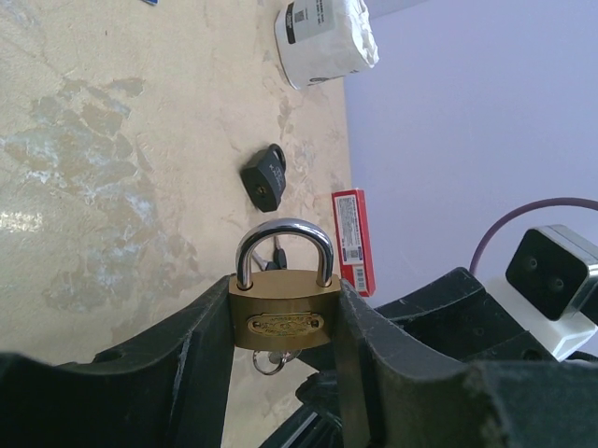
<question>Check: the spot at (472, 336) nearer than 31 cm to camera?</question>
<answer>yes</answer>
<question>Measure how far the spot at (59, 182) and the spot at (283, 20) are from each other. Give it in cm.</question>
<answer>approx. 38.9 cm</answer>
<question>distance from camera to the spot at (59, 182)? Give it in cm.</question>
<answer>approx. 21.3 cm</answer>
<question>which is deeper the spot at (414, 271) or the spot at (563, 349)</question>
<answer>the spot at (414, 271)</answer>
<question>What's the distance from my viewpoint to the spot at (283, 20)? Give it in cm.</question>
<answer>approx. 48.5 cm</answer>
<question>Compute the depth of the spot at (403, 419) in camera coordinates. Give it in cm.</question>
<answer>approx. 4.9 cm</answer>
